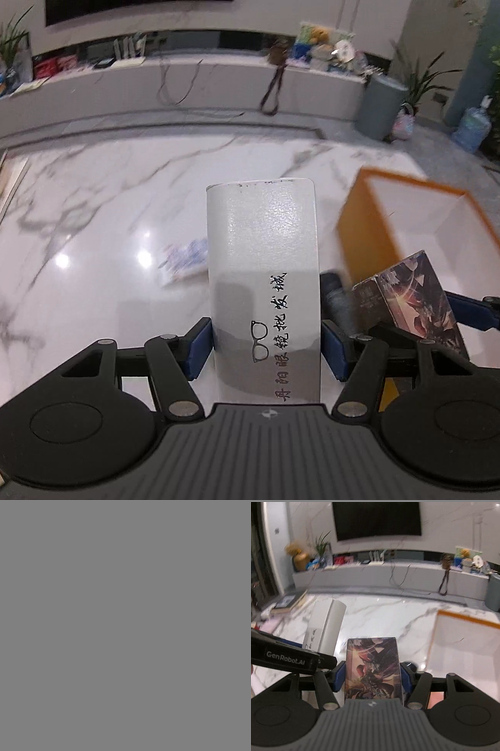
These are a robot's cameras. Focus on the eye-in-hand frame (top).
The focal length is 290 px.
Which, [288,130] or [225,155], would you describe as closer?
[225,155]

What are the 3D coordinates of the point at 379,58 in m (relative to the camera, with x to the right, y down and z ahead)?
(0.913, -1.418, 1.597)

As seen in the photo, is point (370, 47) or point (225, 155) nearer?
point (225, 155)

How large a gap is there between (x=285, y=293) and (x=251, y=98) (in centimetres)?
175.5

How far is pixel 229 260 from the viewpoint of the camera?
0.137 metres

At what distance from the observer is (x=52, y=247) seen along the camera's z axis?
36.3 centimetres

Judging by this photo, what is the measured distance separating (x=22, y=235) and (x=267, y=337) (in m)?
0.465

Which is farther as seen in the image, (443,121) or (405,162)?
(443,121)

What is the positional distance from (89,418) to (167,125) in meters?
1.649

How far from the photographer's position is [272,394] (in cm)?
12.5

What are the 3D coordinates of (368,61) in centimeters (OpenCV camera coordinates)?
(82.9, -138.4, 163.0)

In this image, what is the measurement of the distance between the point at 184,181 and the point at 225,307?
1.275 ft

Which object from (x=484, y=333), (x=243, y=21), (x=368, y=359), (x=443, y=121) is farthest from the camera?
(x=443, y=121)

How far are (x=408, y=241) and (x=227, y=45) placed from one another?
1796 millimetres

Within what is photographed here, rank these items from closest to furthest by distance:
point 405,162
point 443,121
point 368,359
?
1. point 368,359
2. point 405,162
3. point 443,121

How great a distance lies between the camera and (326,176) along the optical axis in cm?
53.7

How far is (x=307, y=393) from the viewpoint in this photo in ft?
0.404

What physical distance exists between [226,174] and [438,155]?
1940mm

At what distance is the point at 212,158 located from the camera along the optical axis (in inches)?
21.03

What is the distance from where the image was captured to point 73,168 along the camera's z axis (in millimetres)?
489

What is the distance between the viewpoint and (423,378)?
0.210ft

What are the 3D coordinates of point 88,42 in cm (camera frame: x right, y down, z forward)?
(-110.3, -137.9, 131.3)

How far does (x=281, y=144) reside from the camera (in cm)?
59.7
